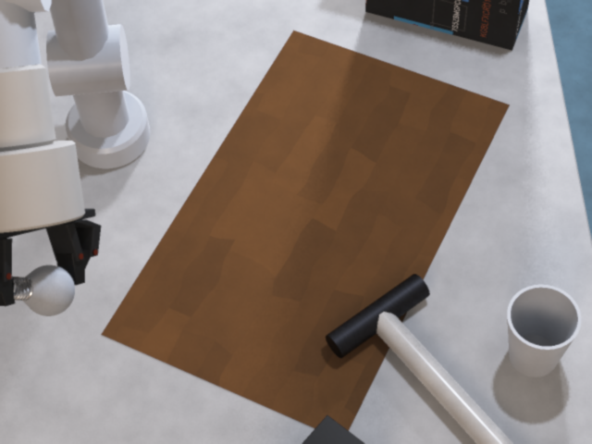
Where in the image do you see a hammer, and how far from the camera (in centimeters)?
(414, 355), 116.7 centimeters

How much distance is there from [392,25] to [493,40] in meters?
0.12

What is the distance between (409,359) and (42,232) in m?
0.41

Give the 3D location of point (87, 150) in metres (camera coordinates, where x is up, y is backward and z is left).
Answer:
(0.076, -1.303, 0.221)

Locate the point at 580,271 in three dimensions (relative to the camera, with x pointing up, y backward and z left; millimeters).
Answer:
(-50, -1238, -286)

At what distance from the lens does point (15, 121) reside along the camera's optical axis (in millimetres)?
849

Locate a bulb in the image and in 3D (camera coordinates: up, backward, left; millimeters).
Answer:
[45, 289], at (-49, -882, 179)

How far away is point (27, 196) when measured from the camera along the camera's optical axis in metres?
0.84

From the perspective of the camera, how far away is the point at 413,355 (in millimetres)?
1168

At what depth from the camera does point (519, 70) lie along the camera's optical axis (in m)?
1.38

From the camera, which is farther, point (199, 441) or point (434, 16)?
point (434, 16)

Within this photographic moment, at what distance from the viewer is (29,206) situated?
0.84 m

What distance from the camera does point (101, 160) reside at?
1312 millimetres

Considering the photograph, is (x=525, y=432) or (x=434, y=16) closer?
(x=525, y=432)

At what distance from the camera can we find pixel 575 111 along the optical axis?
2.27 metres

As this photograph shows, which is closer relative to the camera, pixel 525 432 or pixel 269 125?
pixel 525 432

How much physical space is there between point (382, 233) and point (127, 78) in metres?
0.30

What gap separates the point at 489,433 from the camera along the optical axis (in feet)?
3.68

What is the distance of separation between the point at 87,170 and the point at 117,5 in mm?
238
